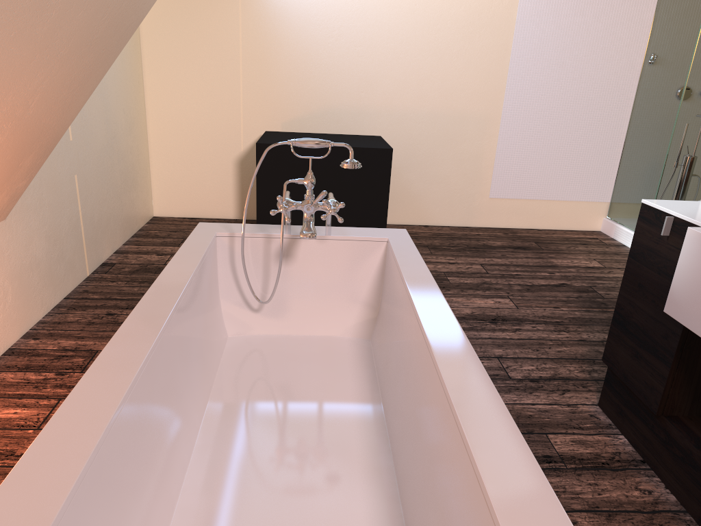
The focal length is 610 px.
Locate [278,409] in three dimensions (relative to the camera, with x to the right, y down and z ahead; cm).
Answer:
(-21, 36, 178)

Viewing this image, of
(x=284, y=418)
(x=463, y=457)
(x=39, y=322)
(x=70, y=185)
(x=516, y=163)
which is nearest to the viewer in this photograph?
(x=463, y=457)

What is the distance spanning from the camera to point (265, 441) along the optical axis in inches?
63.9

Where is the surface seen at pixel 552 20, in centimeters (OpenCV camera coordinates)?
(157, -207, 471)

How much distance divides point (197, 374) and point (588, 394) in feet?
5.43

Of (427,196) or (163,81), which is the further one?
(427,196)

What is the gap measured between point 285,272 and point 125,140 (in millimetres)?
2644

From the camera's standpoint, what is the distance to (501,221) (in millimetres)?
5278

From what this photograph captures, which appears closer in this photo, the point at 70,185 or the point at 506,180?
the point at 70,185

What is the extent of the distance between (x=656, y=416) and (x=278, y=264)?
1.41 metres

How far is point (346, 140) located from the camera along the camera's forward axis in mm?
4207

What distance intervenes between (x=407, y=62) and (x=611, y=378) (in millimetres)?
3255

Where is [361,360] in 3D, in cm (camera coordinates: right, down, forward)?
(4, 25, 209)

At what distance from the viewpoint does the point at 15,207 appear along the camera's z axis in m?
2.71

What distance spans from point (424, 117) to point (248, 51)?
147 cm

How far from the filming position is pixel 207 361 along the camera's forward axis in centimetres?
190

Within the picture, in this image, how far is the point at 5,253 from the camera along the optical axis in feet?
8.63

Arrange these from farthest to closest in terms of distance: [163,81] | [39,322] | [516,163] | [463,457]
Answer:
[516,163] > [163,81] > [39,322] > [463,457]

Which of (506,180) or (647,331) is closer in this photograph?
(647,331)

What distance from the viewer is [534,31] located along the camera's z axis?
473 centimetres

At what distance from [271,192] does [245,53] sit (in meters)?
1.42

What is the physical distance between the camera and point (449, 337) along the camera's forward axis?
1413mm

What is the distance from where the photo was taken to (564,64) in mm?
4824
